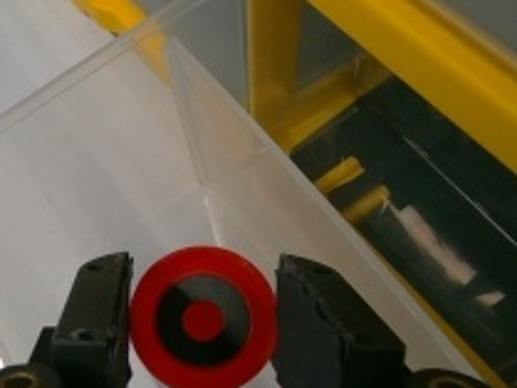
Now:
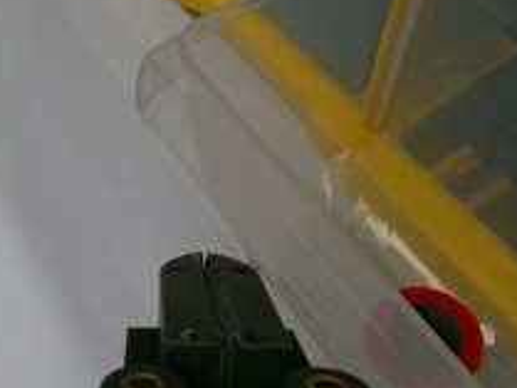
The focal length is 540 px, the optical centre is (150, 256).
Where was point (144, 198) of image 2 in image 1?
[67, 214]
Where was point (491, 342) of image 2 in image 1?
hidden
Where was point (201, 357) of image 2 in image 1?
on the gripper
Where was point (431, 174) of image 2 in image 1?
[311, 187]
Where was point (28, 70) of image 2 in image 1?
out of view
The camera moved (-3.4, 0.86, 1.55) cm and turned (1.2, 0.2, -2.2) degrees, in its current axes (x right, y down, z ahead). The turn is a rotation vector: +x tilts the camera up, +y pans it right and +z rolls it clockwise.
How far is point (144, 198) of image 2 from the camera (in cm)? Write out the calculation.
In image 1: (67, 214)
Lens distortion: small
Corrected for the turn = (67, 214) rotated by (-1.2, -0.2, 2.2) degrees = (67, 222)
Shift in x = 67 - 144 = -77 px
Pixels from centre = 67 - 150 = -83 px
Depth = (focal length × move right - pixels from centre × move ahead) / shift = (540 × (-3.4) - (-83) × 1.55) / (-77) = (-1836 - (-128.65)) / (-77) = -1707.35 / (-77) = 22.2 cm
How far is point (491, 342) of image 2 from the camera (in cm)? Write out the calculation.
In image 1: hidden, so can't triangulate
Estimated depth ≈ 16.9 cm
